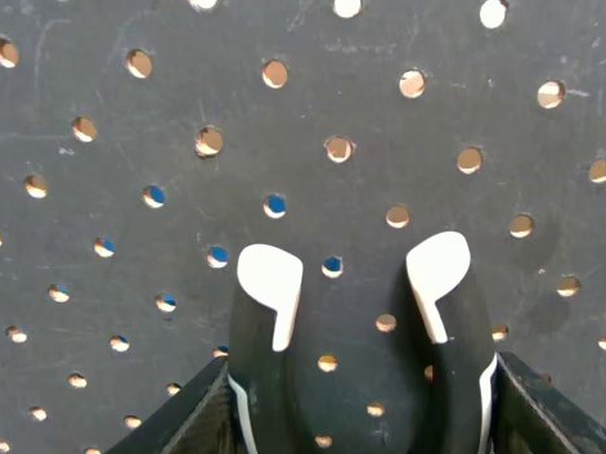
What's the horizontal offset of the perforated board seen at (569, 149) from the tool tip in this view? -> 4.1 centimeters right
Quick check: fingertips to the perforated board seen at (569, 149), along the approach axis, how far? -> roughly 1.2 centimeters
My camera shows the perforated board seen at (569, 149); should I move up or down in this frame to point straight at it? -> up
